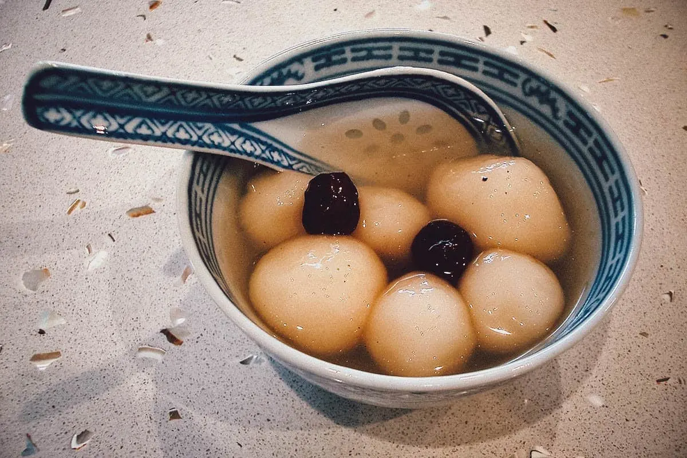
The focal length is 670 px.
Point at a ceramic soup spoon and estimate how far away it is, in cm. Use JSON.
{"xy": [241, 110], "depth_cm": 17.5}
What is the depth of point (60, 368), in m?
0.184
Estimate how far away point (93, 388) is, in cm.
18.1
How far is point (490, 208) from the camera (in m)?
0.191
